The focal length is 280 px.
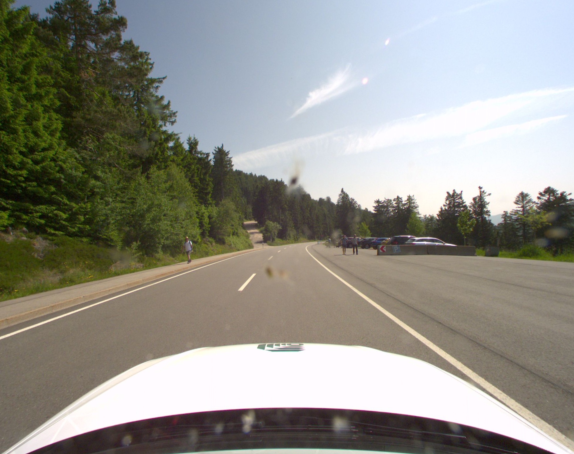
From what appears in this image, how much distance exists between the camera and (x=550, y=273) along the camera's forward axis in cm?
1099

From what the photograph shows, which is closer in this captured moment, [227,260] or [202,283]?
[202,283]

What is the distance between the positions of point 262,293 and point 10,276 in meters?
8.69

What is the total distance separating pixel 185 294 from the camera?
7.51 metres

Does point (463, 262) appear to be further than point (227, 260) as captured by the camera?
No

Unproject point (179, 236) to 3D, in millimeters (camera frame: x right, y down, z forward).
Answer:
(-8226, 721, 21268)

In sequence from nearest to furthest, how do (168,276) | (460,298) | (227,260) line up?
(460,298) → (168,276) → (227,260)

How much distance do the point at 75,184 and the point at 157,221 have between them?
5229 mm

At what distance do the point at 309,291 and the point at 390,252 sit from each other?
1721 centimetres

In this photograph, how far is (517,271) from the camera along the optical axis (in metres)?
11.6

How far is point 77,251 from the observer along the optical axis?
43.4 ft

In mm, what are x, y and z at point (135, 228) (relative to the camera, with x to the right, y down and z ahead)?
(-11906, 135, 21740)

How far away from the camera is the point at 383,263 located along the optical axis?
52.9ft

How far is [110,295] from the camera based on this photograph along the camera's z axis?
7879mm

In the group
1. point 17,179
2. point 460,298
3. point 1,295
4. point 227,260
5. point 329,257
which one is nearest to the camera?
point 460,298

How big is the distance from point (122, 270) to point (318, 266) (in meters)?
9.72

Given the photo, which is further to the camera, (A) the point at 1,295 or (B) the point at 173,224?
(B) the point at 173,224

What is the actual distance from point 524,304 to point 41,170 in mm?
18717

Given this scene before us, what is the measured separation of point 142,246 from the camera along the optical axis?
718 inches

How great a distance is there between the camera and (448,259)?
18.0 meters

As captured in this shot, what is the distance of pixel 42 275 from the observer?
34.2 ft

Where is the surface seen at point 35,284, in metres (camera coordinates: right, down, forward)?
(-7.99, 1.79, 8.62)

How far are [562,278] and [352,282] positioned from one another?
22.7 ft
